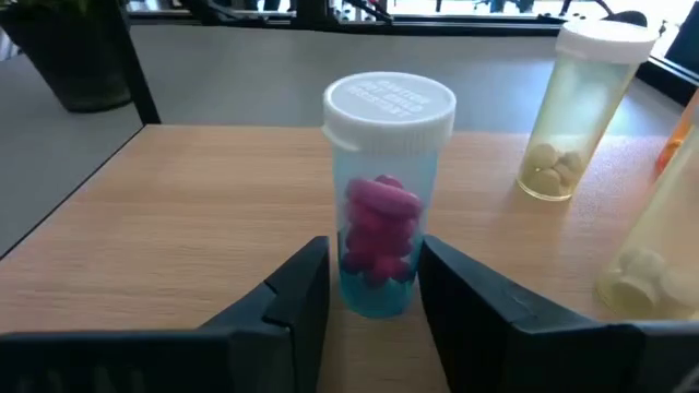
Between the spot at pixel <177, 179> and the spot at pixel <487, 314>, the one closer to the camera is the spot at pixel <487, 314>.
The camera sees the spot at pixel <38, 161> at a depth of 25.9 centimeters.
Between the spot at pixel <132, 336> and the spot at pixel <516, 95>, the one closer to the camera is the spot at pixel <132, 336>.
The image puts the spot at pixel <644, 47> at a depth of 10.6 centimeters.
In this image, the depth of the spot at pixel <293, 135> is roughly 19.2 centimeters.
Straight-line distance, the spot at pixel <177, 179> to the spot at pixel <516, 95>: 32.3 centimeters.
